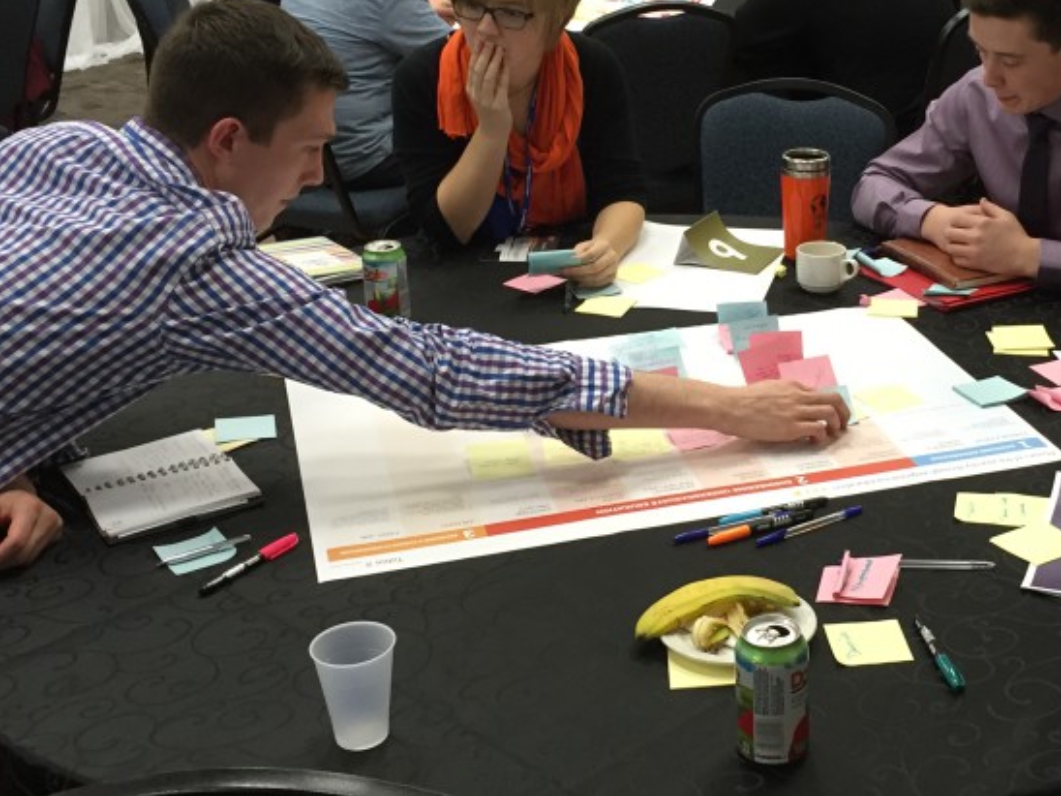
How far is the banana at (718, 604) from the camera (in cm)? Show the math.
Edges: (634, 630), (795, 592)
Actual size ≈ 17.3 cm
Size in the image = √((795 - 634)² + (630 - 592)²) = 165 px
Focal length ≈ 1460 px
Distance from the camera = focal length × actual size / size in the image = 1460 × 17.3 / 165 = 153.1 cm
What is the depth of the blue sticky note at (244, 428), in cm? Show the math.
Edges: (213, 434), (277, 428)
Actual size ≈ 8.8 cm
Size in the image = √((277 - 213)² + (434 - 428)²) = 64 px
Distance from the camera = focal length × actual size / size in the image = 1460 × 8.8 / 64 = 200.8 cm
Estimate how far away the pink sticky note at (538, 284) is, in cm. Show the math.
Edges: (503, 284), (565, 284)
Actual size ≈ 10.8 cm
Size in the image = 565 - 503 = 62 px
Distance from the camera = focal length × actual size / size in the image = 1460 × 10.8 / 62 = 254.3 cm
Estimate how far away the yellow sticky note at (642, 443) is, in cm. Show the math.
Edges: (611, 451), (675, 447)
Actual size ≈ 8.7 cm
Size in the image = √((675 - 611)² + (451 - 447)²) = 64 px
Distance from the camera = focal length × actual size / size in the image = 1460 × 8.7 / 64 = 198.5 cm
